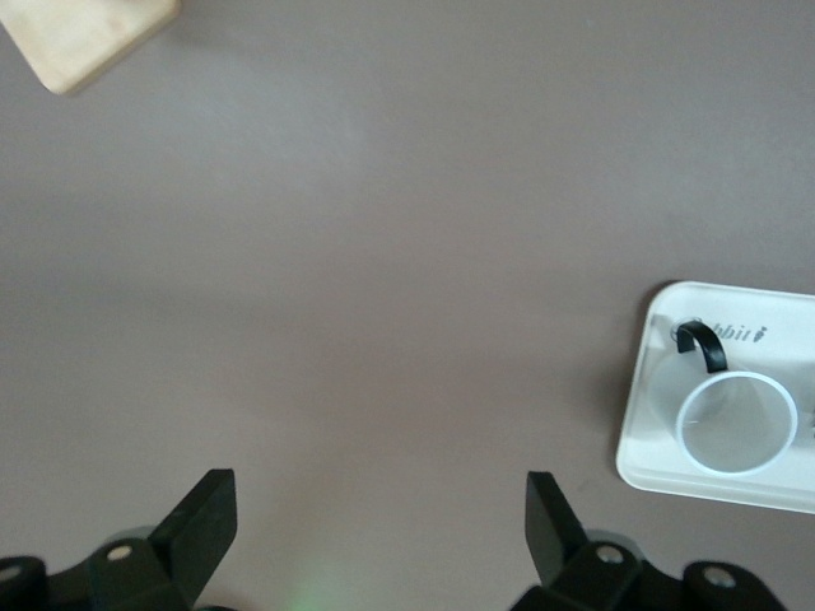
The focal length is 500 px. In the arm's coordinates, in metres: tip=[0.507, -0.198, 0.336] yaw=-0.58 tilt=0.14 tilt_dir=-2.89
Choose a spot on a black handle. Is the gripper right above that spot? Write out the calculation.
Black handle: at (694, 330)
Spot straight below the gripper: (433, 307)
Error right in the image ≈ 0.229 m
Error up in the image ≈ -0.010 m
Image right, in the arm's axes = (cos(yaw), sin(yaw)) = (cos(-0.58), sin(-0.58)) = (0.836, -0.548)
Image up, in the arm's axes = (-sin(yaw), cos(yaw)) = (0.548, 0.836)
Move = error right × image right + error up × image up = 0.229 × (0.836, -0.548) + (-0.010) × (0.548, 0.836) = (0.186, -0.134) m
New position = tip + move = (0.507, -0.198) + (0.186, -0.134) = (0.693, -0.332) m
Length of the move = √(0.186² + (-0.134)²) = 0.229 m
Lined up (within 0.02 m)? 0.229 ≥ 0.02, so no
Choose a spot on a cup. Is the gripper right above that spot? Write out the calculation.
Cup: at (731, 419)
Spot straight below the gripper: (433, 307)
Error right in the image ≈ 0.283 m
Error up in the image ≈ -0.103 m
Image right, in the arm's axes = (cos(yaw), sin(yaw)) = (cos(-0.58), sin(-0.58)) = (0.836, -0.548)
Image up, in the arm's axes = (-sin(yaw), cos(yaw)) = (0.548, 0.836)
Move = error right × image right + error up × image up = 0.283 × (0.836, -0.548) + (-0.103) × (0.548, 0.836) = (0.180, -0.241) m
New position = tip + move = (0.507, -0.198) + (0.180, -0.241) = (0.687, -0.439) m
Length of the move = √(0.180² + (-0.241)²) = 0.301 m
Lined up (within 0.02 m)? 0.301 ≥ 0.02, so no
